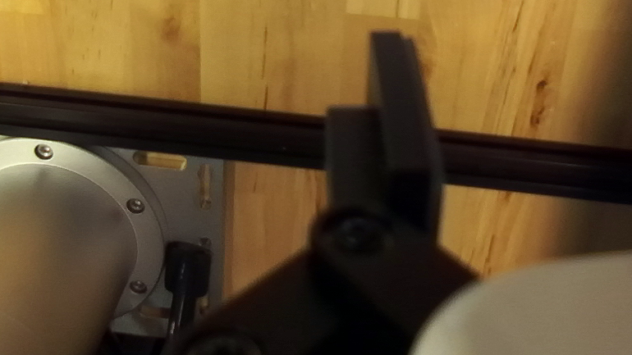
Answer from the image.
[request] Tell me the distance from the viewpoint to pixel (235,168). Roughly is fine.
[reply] Its depth is about 46 cm.
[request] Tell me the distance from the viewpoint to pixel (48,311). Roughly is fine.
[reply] Its depth is about 39 cm.
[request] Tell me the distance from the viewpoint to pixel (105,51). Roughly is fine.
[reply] Its depth is about 43 cm.
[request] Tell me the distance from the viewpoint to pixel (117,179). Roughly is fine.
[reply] Its depth is about 46 cm.
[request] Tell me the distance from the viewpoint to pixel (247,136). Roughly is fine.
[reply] Its depth is about 44 cm.
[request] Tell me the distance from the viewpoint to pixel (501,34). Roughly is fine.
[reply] Its depth is about 41 cm.
